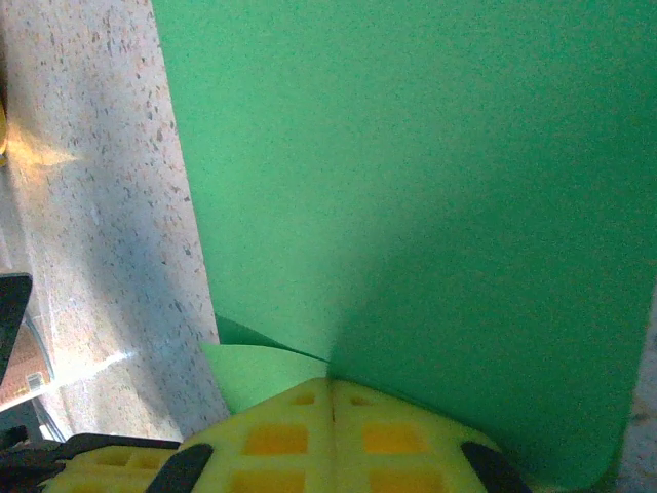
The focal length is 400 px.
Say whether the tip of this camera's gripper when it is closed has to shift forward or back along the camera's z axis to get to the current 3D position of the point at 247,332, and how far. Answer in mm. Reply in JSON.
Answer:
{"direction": "forward", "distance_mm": 19}

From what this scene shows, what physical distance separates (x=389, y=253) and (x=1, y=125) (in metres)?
0.27

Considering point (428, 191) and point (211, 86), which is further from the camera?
point (211, 86)

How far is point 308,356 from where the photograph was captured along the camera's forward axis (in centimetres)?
9.6

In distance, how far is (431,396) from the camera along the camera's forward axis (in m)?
0.07

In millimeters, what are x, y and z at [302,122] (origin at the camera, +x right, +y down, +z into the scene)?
(-5, -25, 78)

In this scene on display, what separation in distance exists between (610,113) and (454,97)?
0.064 feet

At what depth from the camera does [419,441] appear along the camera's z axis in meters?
0.07

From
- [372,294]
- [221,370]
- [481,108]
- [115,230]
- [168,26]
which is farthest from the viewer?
[115,230]

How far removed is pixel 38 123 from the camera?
0.20 m

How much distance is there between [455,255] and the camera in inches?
2.48

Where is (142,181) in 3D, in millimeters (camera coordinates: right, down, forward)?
(-63, -23, 134)

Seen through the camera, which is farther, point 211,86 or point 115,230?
point 115,230

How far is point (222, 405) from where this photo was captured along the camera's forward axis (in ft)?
0.45

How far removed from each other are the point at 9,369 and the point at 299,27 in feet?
1.43

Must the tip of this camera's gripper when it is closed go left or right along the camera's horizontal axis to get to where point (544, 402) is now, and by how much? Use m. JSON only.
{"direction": "right", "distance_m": 0.031}

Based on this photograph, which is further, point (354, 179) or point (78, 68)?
point (78, 68)

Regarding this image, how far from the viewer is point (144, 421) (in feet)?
0.69

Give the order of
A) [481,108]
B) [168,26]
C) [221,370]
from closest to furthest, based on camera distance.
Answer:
[481,108], [168,26], [221,370]

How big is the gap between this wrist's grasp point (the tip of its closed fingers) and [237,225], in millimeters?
49

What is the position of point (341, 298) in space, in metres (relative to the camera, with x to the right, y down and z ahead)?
(0.002, 0.010, 0.083)

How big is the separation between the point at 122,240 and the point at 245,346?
8.4 centimetres

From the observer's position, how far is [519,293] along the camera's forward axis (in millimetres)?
58

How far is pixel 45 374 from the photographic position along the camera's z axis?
0.38m

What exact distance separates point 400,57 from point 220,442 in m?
0.07

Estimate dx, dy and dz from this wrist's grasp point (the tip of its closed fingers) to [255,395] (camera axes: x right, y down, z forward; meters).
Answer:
(-0.023, 0.008, 0.025)

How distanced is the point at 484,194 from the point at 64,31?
6.54 inches
